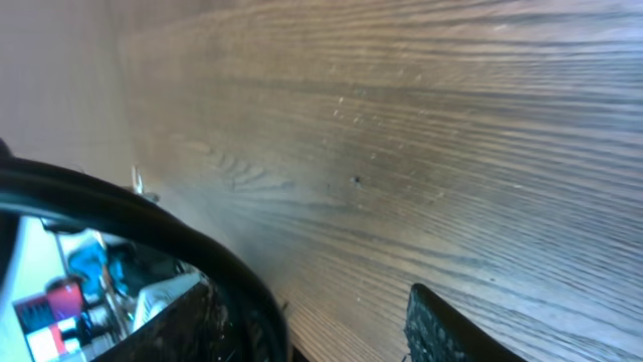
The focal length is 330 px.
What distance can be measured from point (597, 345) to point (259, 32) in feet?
1.042

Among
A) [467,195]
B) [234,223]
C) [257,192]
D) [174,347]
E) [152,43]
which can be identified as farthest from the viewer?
[152,43]

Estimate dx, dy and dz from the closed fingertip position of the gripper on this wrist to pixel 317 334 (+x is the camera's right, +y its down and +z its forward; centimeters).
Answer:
(0.0, 12.4, 23.7)

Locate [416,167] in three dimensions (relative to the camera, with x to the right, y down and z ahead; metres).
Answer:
(0.061, -0.007, 0.204)

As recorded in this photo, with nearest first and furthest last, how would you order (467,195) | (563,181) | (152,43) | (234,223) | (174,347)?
1. (174,347)
2. (563,181)
3. (467,195)
4. (234,223)
5. (152,43)

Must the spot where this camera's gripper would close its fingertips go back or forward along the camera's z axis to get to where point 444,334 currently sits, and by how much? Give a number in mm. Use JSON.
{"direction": "back", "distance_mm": 26}

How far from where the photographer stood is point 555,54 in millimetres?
140

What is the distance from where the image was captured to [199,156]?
1.567 ft

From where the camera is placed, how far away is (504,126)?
0.527 ft

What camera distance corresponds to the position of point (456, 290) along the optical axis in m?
0.200

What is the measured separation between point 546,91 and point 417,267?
12.9 cm

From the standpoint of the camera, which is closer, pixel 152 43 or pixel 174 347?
pixel 174 347

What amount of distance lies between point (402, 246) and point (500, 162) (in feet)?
0.292

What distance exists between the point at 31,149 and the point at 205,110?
1.719 ft

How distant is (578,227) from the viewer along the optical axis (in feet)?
0.480

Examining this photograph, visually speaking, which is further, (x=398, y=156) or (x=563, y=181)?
(x=398, y=156)

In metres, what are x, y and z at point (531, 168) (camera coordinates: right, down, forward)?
(0.102, -0.005, 0.155)

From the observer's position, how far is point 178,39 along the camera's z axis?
44.9 cm

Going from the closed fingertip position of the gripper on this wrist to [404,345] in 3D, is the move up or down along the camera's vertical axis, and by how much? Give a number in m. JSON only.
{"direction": "down", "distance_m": 0.090}

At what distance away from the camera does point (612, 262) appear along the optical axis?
0.139 meters

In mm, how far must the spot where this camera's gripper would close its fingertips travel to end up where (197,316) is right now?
35

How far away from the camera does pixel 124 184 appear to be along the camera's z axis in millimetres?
808

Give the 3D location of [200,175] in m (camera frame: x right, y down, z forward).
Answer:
(-0.178, -0.005, 0.490)

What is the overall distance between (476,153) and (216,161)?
0.341m

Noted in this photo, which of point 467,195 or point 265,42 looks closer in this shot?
point 467,195

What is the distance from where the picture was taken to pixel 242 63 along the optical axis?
33.4cm

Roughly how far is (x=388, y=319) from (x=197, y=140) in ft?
1.174
